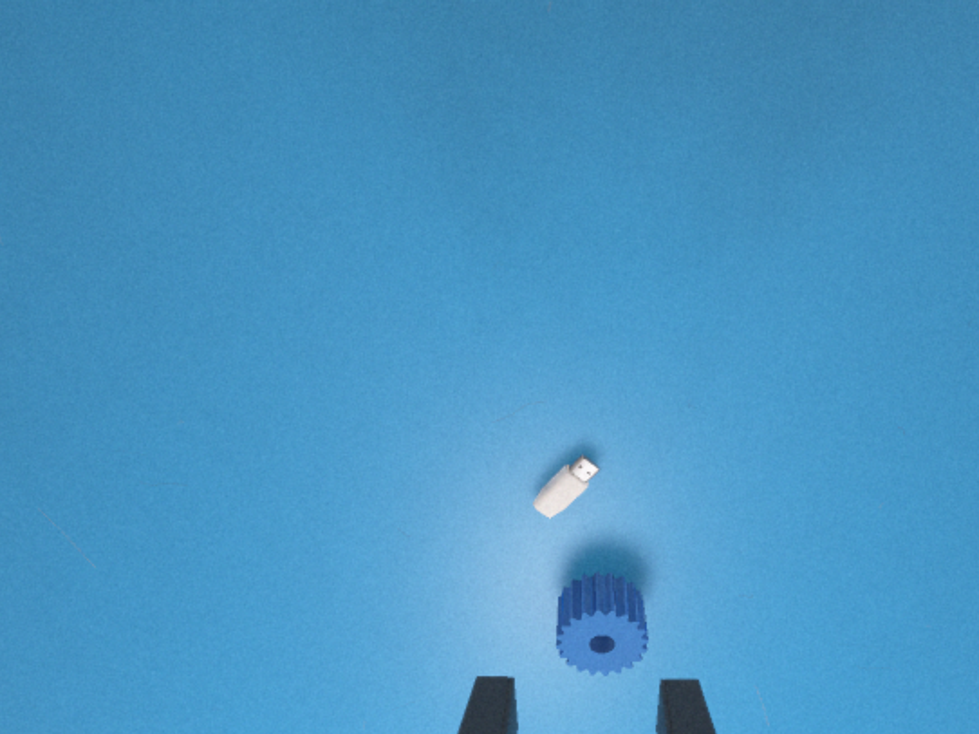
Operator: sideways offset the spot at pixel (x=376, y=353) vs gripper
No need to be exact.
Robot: Close to 7 cm to the left.
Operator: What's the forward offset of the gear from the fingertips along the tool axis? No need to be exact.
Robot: Roughly 6 cm.
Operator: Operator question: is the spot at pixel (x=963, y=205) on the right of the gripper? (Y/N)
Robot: Y.
